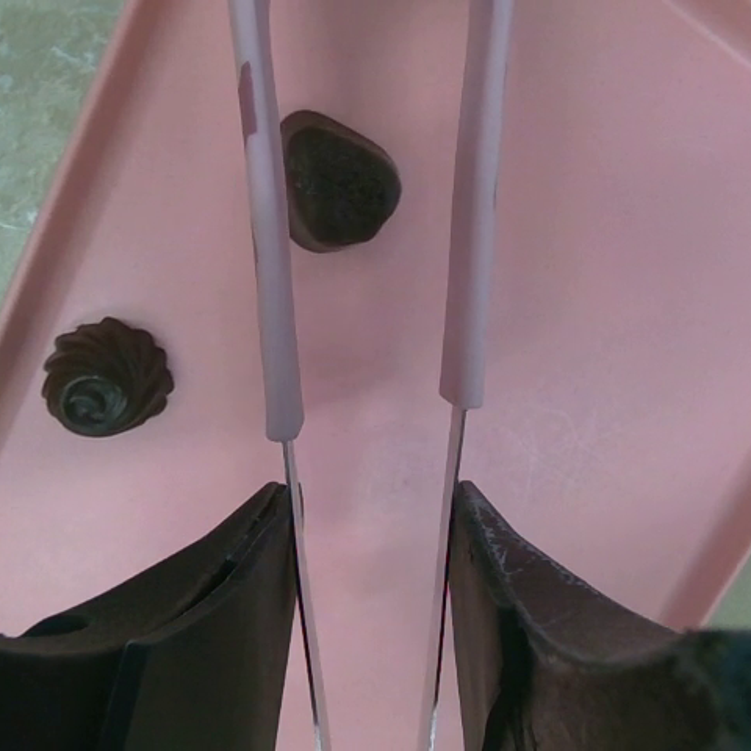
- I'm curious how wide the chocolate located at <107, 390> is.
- 2.9 cm
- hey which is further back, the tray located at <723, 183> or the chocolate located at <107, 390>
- the tray
